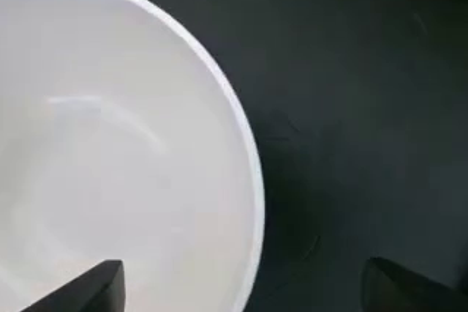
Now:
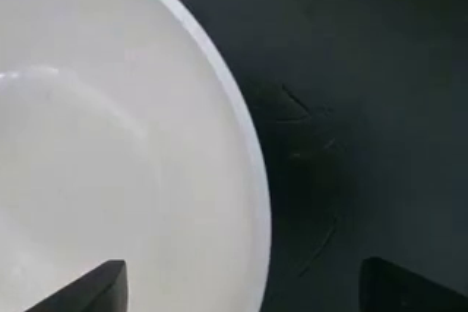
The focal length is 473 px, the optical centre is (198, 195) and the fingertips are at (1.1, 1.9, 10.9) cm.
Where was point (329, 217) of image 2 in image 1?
[318, 225]
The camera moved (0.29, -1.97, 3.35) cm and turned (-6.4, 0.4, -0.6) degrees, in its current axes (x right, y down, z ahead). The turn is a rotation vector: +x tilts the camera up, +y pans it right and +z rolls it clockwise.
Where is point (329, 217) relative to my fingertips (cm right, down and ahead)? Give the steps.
In image 1: (318, 225)
Lens distortion: small
Corrected for the turn = (318, 225) rotated by (6.4, -0.4, 0.6) degrees = (314, 173)
Parallax in y = 173 - 217 = -44 px
Pixels from centre = 173 - 195 = -22 px
Depth = (focal length * move down - pixels from centre * move ahead) / parallax = (473 * (-1.97) - (-22) * 3.35) / (-44) = (-931.81 - (-73.7)) / (-44) = -858.11 / (-44) = 19.5 cm
Right of the camera = (x - centre x) * depth / focal length = (329 - 198) * 19.5 / 473 = 5.4 cm
Down from the camera = (y - centre y) * depth / focal length = (217 - 195) * 19.5 / 473 = 0.9 cm
Offset = (right, down, depth) - fingertips = (5.4, 0.9, 19.5) - (1.1, 1.9, 10.9) = (4.3, -1.0, 8.6) cm
Between the fingers? no
